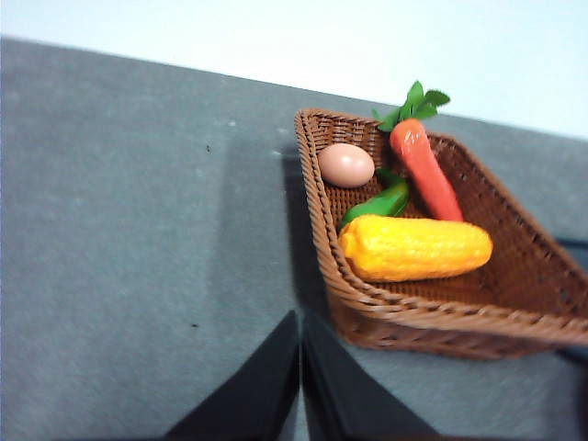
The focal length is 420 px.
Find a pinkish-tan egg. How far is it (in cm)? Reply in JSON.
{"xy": [346, 166], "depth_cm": 41.0}
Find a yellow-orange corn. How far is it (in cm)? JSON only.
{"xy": [415, 248], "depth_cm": 29.3}
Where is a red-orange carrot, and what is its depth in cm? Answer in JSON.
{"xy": [424, 170], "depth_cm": 41.9}
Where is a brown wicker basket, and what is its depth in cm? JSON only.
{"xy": [317, 216], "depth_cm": 27.6}
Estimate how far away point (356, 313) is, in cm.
24.0
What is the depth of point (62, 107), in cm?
46.4
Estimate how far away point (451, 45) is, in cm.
73.8
